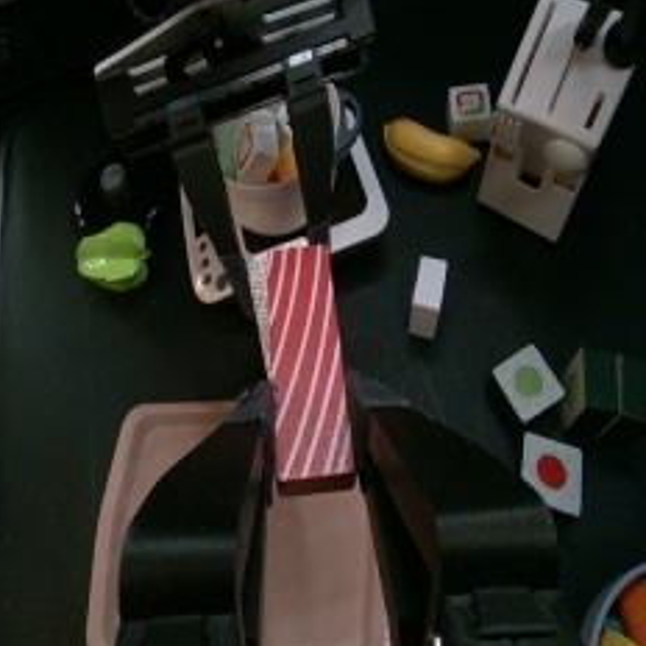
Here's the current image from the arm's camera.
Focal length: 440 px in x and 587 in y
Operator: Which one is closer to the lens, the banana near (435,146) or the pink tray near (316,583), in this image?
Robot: the pink tray
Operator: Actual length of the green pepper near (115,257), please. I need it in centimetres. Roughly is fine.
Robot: 7 centimetres
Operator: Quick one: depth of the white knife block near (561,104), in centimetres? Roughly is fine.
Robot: 33 centimetres
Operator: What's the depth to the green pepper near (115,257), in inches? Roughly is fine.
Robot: 17 inches
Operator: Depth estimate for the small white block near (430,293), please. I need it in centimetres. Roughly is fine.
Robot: 36 centimetres
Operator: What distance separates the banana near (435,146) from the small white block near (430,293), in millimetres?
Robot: 143 millimetres
